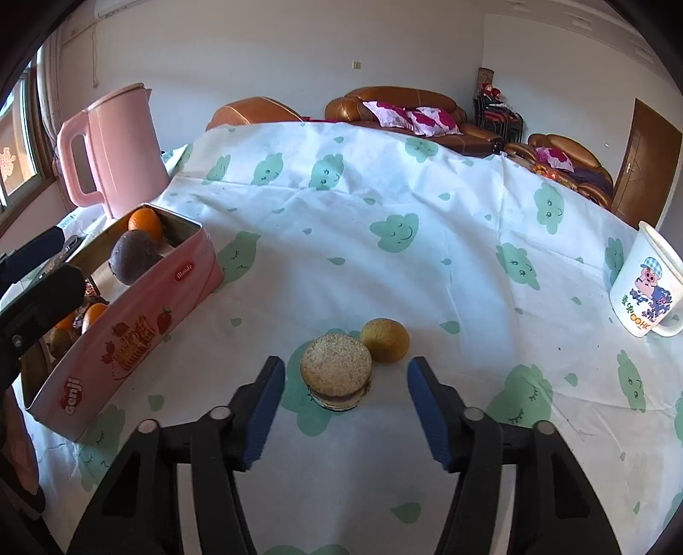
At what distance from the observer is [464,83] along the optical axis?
104.10 inches

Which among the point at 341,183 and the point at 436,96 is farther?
the point at 436,96

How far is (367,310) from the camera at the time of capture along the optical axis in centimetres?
17.1

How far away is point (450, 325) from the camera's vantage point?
0.163 metres

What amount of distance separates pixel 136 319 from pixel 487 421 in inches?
7.49

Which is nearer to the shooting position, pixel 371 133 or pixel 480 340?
pixel 480 340

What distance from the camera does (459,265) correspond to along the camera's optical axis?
197 mm

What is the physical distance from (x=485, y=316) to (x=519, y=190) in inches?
7.55

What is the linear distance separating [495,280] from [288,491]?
197 mm

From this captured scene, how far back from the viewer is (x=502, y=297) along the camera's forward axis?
16.7 centimetres

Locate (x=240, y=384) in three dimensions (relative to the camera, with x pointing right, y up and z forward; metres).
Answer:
(-0.058, -0.051, 0.133)

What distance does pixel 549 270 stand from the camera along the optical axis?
0.668ft

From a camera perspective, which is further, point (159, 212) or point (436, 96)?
point (436, 96)

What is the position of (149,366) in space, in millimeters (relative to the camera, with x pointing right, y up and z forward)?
(-131, -49, 135)

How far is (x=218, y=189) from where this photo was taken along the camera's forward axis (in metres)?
0.317

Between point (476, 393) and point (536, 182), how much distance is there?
27.2 cm

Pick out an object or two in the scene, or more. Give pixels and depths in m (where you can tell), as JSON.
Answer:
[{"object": "yellowish fruit", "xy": [385, 340], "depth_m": 0.132}, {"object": "white cartoon mug", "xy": [649, 290]}, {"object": "pink tin box", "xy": [128, 325], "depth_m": 0.123}]

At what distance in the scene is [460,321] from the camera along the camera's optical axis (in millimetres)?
165
